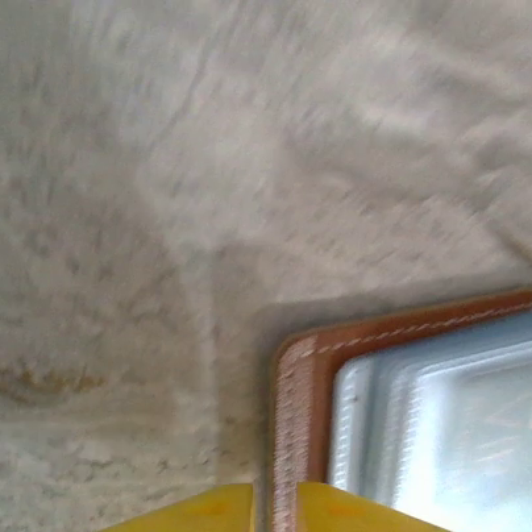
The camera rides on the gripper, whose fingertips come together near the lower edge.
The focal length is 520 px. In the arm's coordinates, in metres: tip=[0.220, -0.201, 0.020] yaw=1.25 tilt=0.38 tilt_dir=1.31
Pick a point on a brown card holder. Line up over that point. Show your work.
Brown card holder: pixel (311, 356)
Spot straight below the gripper: (260, 485)
Error right in the image ~ 0.009 m
Error up in the image ~ 0.027 m
Image right, in the arm's axes = (cos(yaw), sin(yaw)) = (cos(1.25), sin(1.25)) = (0.315, 0.949)
Image up, in the arm's axes = (-sin(yaw), cos(yaw)) = (-0.949, 0.315)
Move = error right * image right + error up * image up = 0.009 * (0.315, 0.949) + 0.027 * (-0.949, 0.315) = (-0.023, 0.017) m
New position = tip + move = (0.220, -0.201) + (-0.023, 0.017) = (0.197, -0.184) m
Length of the move = sqrt((-0.023)**2 + 0.017**2) = 0.029 m
Already lined up (within 0.02 m)? 0.029 >= 0.02, so no
